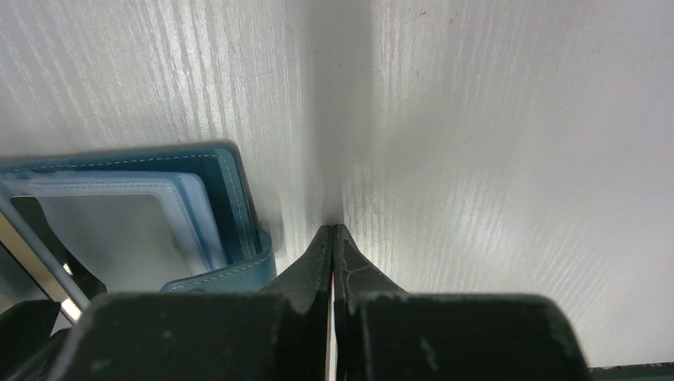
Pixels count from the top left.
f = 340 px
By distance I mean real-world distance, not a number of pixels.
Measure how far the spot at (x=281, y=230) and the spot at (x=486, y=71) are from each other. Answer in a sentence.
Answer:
Going straight from the spot at (x=281, y=230) to the spot at (x=486, y=71) covers 9.9 cm.
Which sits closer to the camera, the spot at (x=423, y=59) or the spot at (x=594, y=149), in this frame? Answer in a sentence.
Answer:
Of the spot at (x=423, y=59) and the spot at (x=594, y=149), the camera is closer to the spot at (x=423, y=59).
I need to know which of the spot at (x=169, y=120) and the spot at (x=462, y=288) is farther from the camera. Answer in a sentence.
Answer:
As for the spot at (x=169, y=120) and the spot at (x=462, y=288), the farther away is the spot at (x=462, y=288).
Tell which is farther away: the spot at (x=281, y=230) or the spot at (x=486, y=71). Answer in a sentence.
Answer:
Between the spot at (x=281, y=230) and the spot at (x=486, y=71), the more distant from the lens is the spot at (x=281, y=230).
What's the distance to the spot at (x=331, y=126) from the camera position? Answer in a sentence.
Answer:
The spot at (x=331, y=126) lies at roughly 12.1 cm from the camera.
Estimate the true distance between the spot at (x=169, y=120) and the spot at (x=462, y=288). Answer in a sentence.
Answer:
The segment joining the spot at (x=169, y=120) and the spot at (x=462, y=288) has a length of 15.8 cm.
